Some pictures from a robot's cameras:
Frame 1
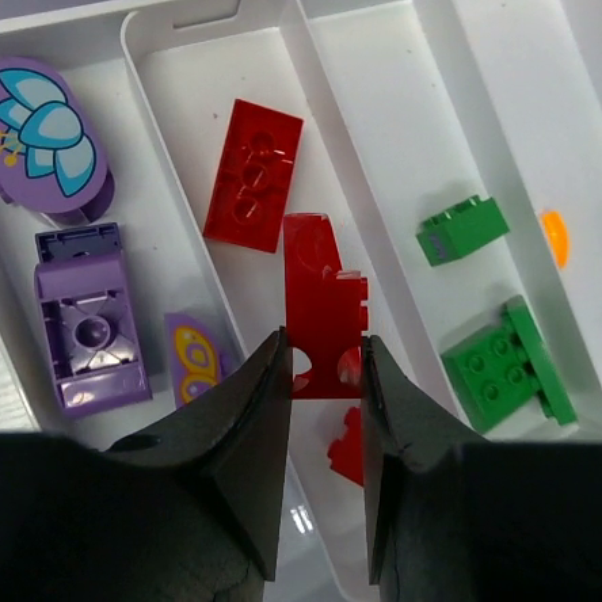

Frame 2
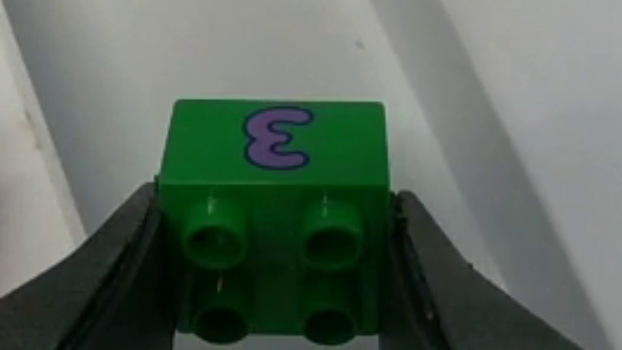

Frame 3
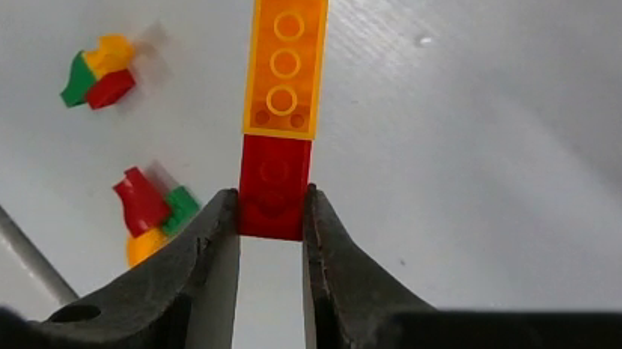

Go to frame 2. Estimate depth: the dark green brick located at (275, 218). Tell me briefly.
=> 0.130m, roughly.
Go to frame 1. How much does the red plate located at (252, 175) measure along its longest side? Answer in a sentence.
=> I'd say 0.064m.
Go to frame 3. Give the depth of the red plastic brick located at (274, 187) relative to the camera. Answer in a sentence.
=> I'd estimate 0.136m.
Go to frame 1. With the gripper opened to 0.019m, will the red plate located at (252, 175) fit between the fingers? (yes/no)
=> no
